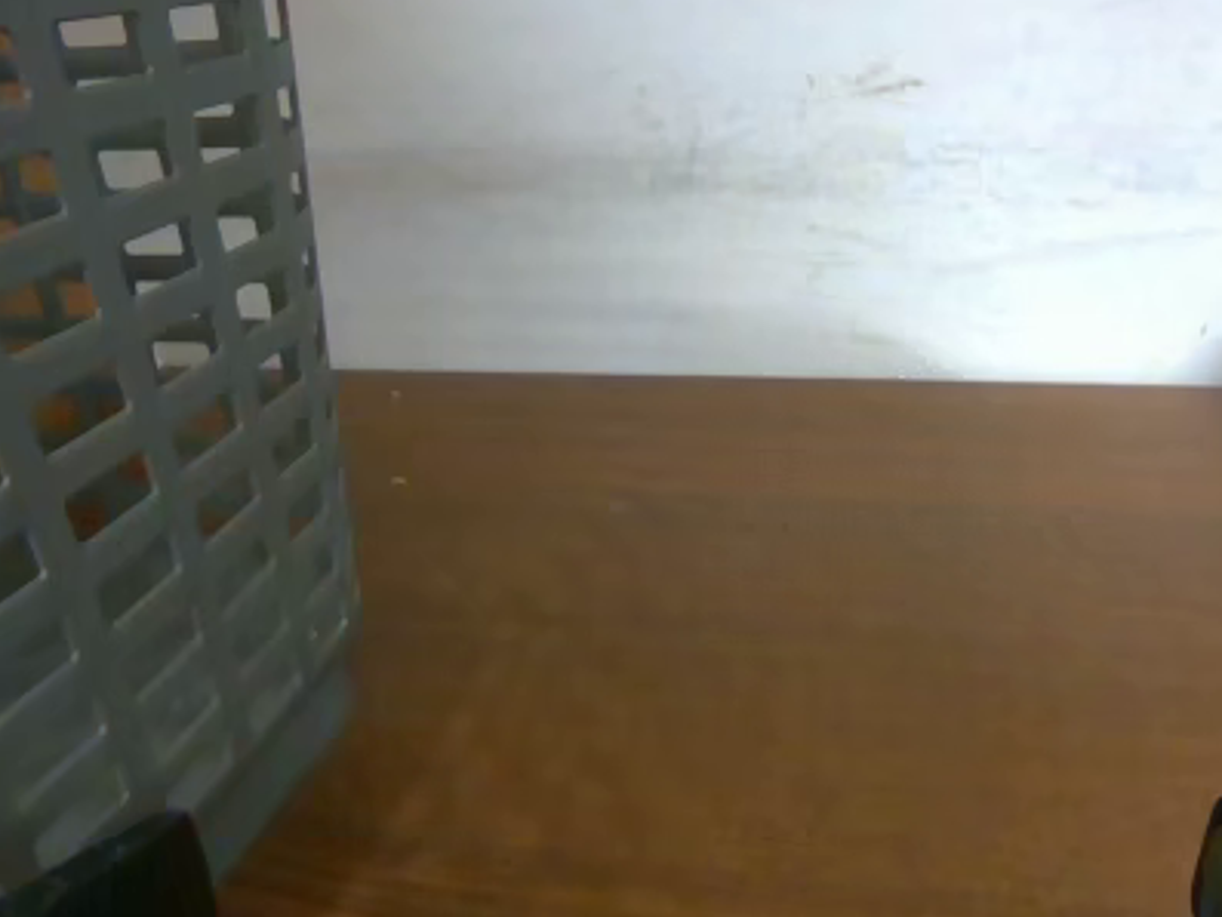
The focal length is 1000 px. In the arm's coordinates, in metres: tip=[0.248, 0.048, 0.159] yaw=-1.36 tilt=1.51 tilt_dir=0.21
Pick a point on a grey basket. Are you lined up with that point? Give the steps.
Grey basket: at (41, 595)
Spot straight below the gripper: below the picture
Error right in the picture ≈ -0.149 m
Error up in the picture ≈ 0.114 m
Picture right, in the arm's axes = (cos(yaw), sin(yaw)) = (cos(-1.36), sin(-1.36)) = (0.209, -0.978)
Picture up, in the arm's axes = (-sin(yaw), cos(yaw)) = (0.978, 0.209)
Move = error right × picture right + error up × picture up = -0.149 × (0.209, -0.978) + 0.114 × (0.978, 0.209) = (0.080, 0.170) m
Goal = tip + move = (0.248, 0.048) + (0.080, 0.170) = (0.328, 0.218) m
Length of the move = √(0.080² + 0.170²) = 0.188 m
Lined up (within 0.02 m)? 0.188 ≥ 0.02, so no
